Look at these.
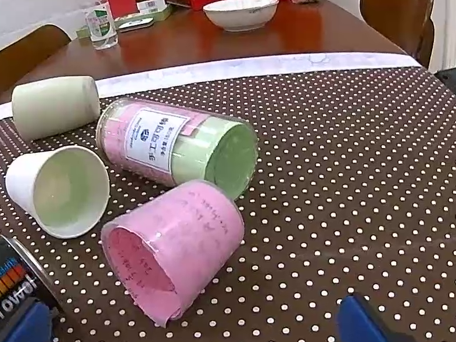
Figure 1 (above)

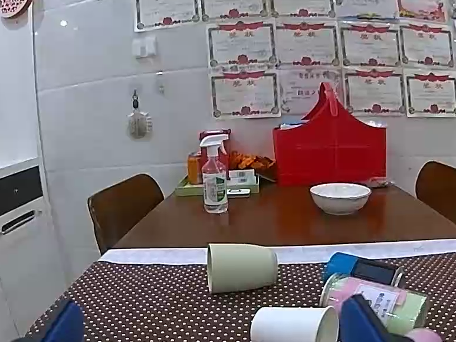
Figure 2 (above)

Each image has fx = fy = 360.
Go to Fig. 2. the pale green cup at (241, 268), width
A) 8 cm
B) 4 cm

A

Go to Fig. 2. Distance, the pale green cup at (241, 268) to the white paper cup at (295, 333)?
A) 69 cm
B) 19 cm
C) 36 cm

B

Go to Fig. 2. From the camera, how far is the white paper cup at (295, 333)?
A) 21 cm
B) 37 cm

B

